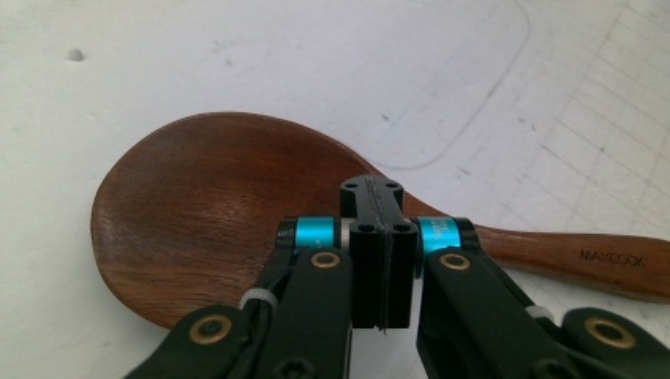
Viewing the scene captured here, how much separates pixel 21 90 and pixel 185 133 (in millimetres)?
79

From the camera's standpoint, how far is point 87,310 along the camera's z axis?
102mm

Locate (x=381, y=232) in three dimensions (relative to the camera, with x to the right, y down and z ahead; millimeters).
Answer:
(10, 9, 72)

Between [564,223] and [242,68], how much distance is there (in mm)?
149

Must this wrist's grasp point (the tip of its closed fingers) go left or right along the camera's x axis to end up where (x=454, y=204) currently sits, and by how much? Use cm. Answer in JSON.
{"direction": "right", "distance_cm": 3.7}

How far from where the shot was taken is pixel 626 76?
0.18m

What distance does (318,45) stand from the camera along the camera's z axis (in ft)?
0.52

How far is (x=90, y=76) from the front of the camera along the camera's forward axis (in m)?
0.13

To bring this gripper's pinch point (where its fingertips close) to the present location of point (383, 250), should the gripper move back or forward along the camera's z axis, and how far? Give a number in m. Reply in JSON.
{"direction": "back", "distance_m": 0.040}

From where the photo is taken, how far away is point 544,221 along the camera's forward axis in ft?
0.45

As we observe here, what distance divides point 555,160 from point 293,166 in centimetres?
12.0

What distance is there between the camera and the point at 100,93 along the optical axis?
0.13 metres

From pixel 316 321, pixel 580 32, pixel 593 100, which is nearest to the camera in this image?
pixel 316 321

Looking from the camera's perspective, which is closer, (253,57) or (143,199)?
(143,199)

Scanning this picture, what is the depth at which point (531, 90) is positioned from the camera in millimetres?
166

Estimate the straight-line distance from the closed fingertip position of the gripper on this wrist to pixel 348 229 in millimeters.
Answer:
36

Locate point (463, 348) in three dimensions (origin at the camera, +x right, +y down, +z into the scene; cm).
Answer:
(2.0, 2.5, 5.4)

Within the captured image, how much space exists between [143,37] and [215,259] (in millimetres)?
111

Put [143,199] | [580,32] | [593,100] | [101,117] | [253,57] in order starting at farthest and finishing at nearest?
[580,32] → [593,100] → [253,57] → [101,117] → [143,199]

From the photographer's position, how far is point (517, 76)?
169 millimetres

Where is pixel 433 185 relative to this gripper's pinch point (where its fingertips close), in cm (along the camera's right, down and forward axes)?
(3.0, -0.9, 2.3)

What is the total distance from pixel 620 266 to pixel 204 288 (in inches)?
4.89

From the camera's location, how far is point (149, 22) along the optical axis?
0.15 m

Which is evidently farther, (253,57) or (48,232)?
(253,57)

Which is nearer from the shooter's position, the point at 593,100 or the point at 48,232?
the point at 48,232

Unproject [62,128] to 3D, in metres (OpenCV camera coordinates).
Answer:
(-0.099, -0.022, 0.123)
